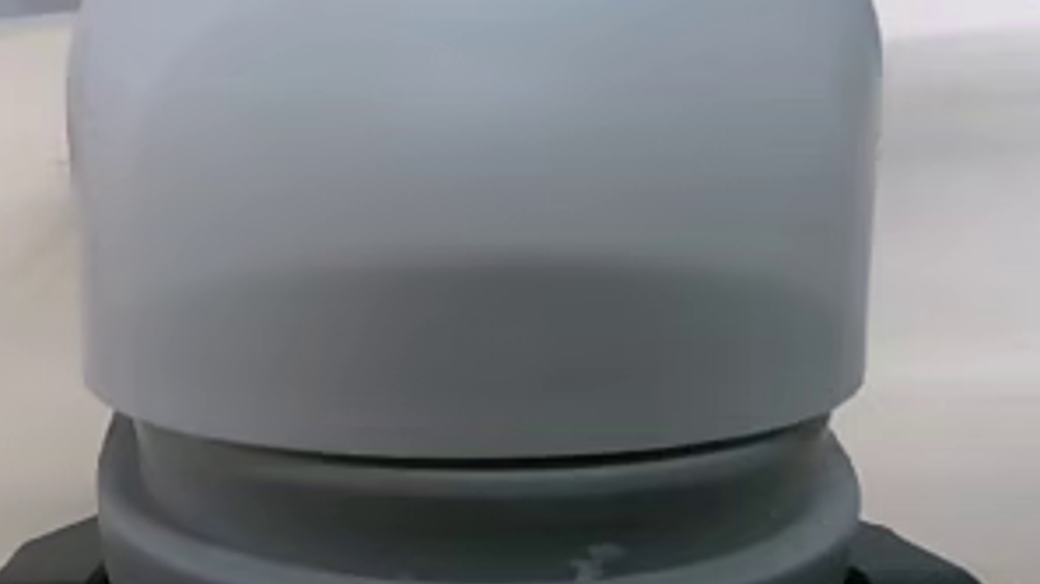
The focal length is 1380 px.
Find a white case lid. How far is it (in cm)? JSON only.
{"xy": [481, 57], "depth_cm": 6.0}
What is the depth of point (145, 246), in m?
0.065
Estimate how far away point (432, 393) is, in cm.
6.0
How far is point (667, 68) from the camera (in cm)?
6.0
